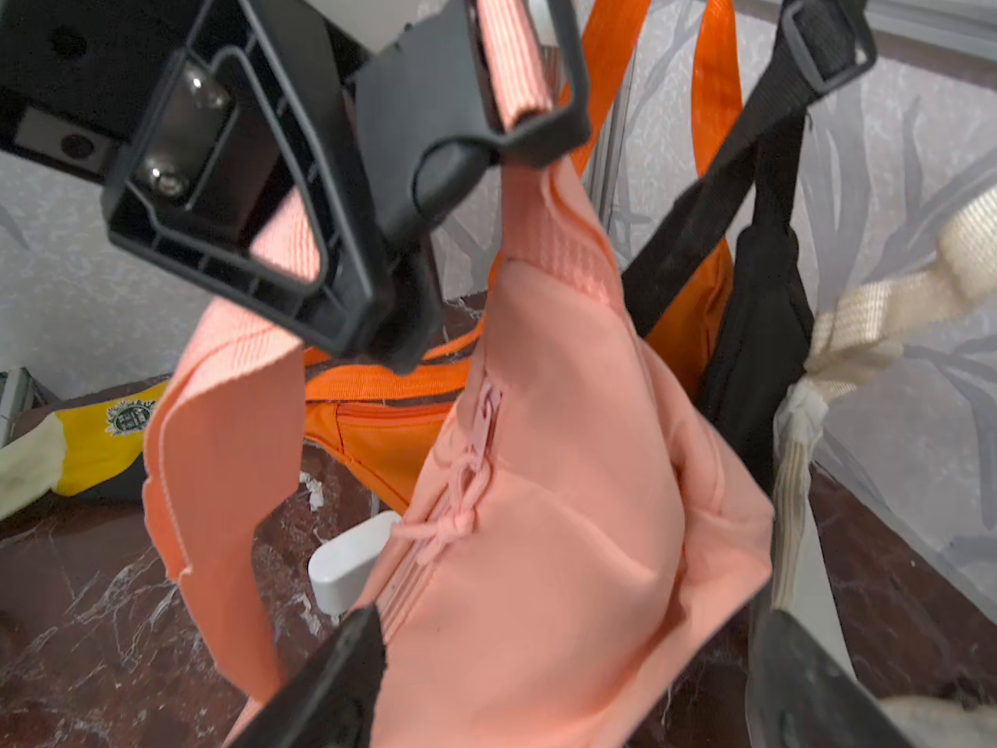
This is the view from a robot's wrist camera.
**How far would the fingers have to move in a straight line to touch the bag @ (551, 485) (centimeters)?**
about 7.0 centimeters

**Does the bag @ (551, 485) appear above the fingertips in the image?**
yes

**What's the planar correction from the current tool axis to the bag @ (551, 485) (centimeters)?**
left by 0.5 centimeters, down by 2.6 centimeters

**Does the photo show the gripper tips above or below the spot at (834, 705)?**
above

